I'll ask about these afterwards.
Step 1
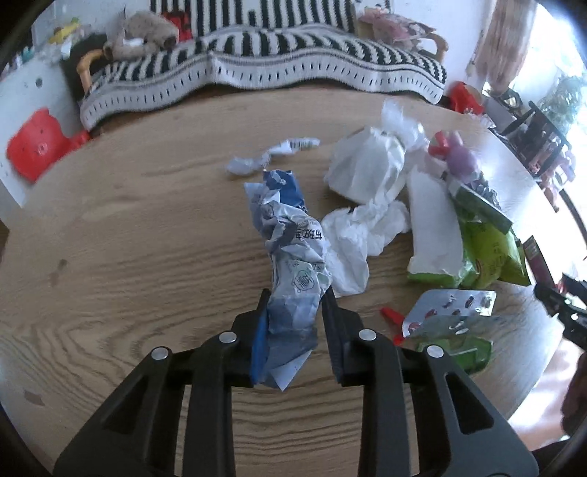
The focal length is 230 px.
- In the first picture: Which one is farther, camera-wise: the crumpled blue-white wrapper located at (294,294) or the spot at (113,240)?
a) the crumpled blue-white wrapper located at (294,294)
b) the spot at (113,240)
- b
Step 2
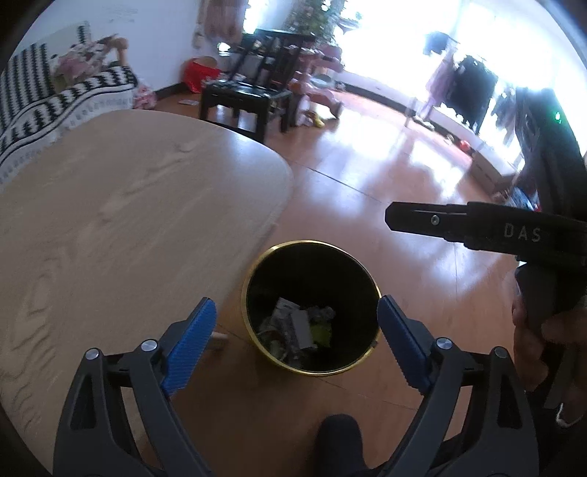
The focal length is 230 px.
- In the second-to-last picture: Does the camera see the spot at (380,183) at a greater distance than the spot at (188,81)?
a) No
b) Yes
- a
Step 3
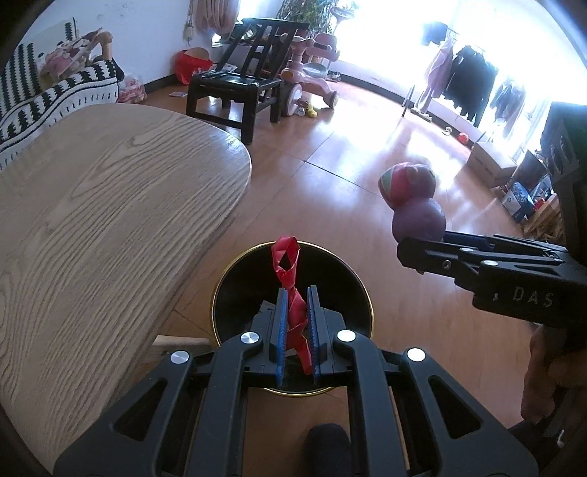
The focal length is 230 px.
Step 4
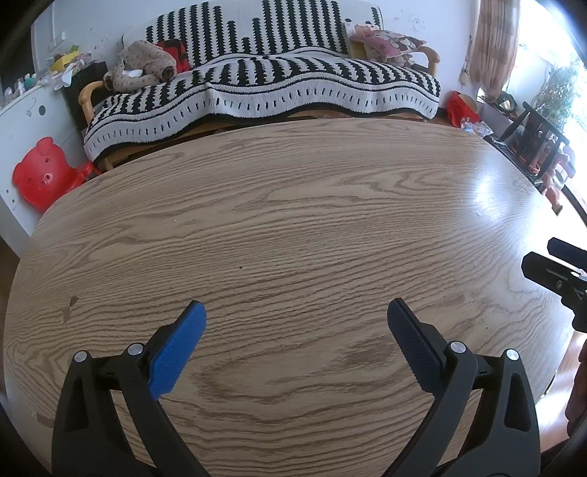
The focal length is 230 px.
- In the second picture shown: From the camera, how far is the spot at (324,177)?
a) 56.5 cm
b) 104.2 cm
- b
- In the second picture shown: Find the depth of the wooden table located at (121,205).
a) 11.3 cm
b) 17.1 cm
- b
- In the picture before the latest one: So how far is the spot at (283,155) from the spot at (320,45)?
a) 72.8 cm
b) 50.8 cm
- a
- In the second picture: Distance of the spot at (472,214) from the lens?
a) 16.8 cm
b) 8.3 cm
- b
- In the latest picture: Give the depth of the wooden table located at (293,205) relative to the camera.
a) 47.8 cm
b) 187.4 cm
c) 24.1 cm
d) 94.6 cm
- c
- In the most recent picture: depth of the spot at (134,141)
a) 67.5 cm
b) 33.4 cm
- a
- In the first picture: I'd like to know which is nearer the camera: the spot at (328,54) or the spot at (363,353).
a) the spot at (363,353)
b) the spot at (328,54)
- a
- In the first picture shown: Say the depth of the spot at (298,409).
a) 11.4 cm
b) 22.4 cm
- a
